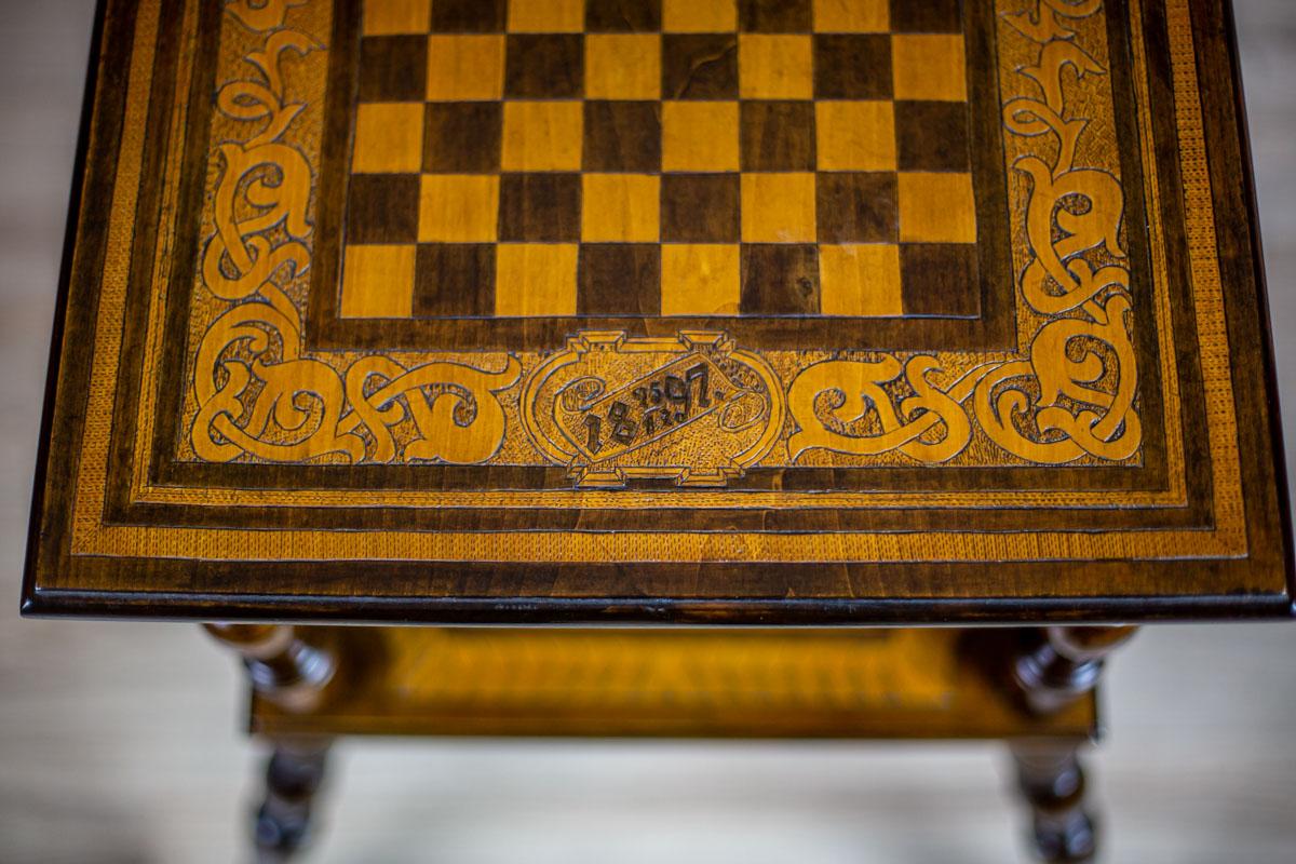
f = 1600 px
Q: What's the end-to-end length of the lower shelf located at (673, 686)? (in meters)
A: 0.445 m
